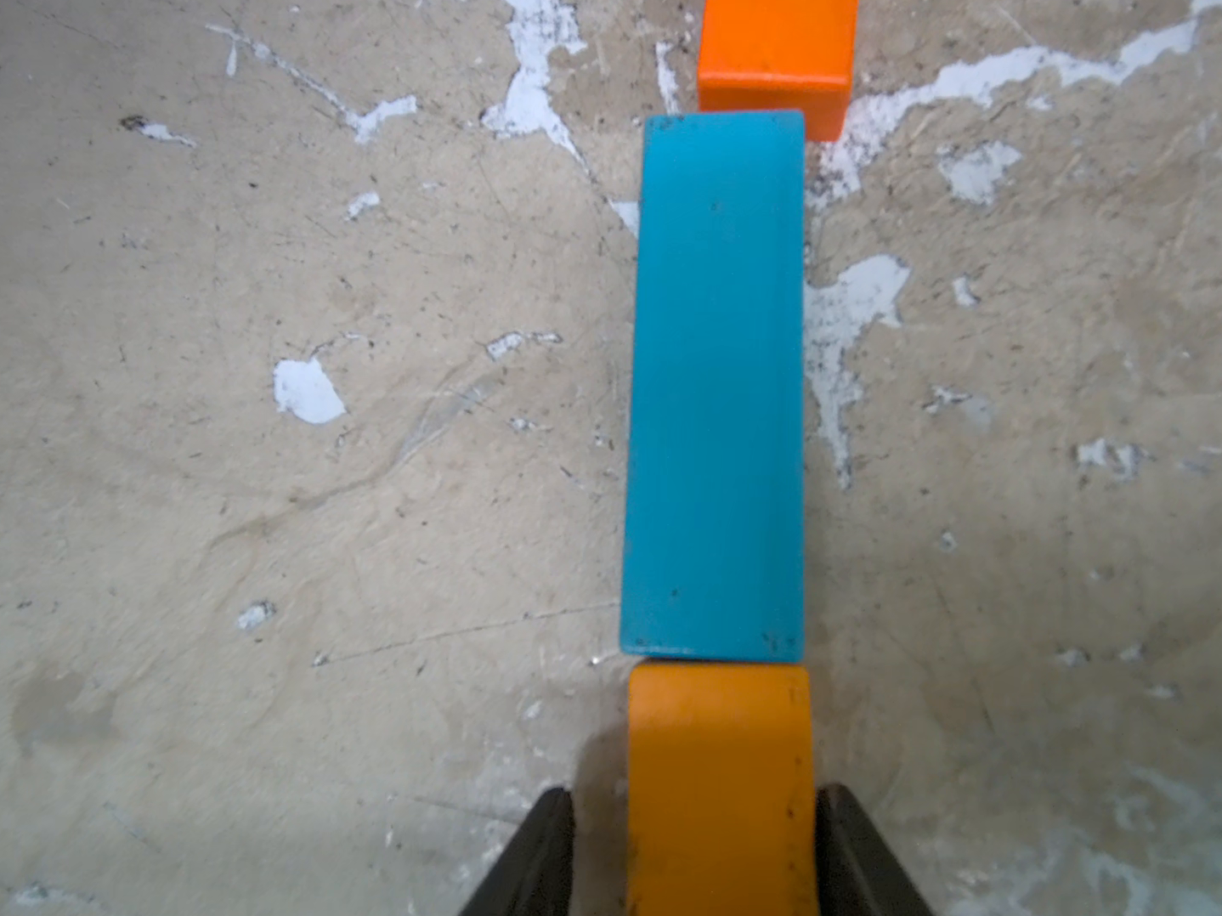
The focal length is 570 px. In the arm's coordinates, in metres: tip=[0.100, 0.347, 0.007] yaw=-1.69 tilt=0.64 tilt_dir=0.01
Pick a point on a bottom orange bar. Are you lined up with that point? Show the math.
Bottom orange bar: at (721, 824)
Going straight down, the gripper lands at: (692, 822)
Gap right in the picture ≈ 0.006 m
Gap up in the picture ≈ 0.004 m
Picture right, in the arm's axes = (cos(yaw), sin(yaw)) = (cos(-1.69), sin(-1.69)) = (-0.119, -0.993)
Picture up, in the arm's axes = (-sin(yaw), cos(yaw)) = (0.993, -0.119)
Move = gap right × picture right + gap up × picture up = 0.006 × (-0.119, -0.993) + 0.004 × (0.993, -0.119) = (0.003, -0.006) m
Target = tip + move = (0.100, 0.347) + (0.003, -0.006) = (0.103, 0.341) m
Length of the move = √(0.003² + (-0.006)²) = 0.007 m
Lined up (within 0.02 m)? 0.007 < 0.02, so yes
